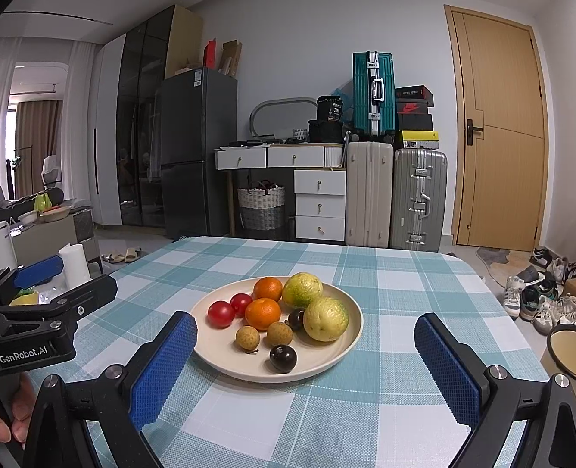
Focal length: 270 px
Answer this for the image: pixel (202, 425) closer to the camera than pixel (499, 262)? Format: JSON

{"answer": true}

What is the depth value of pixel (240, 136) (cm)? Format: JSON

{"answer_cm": 238}

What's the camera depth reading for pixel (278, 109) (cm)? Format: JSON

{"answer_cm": 219}

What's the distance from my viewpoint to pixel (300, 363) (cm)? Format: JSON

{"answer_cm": 25}

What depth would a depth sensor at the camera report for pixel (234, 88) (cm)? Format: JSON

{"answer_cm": 218}

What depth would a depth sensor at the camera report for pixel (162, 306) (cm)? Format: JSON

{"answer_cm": 36}

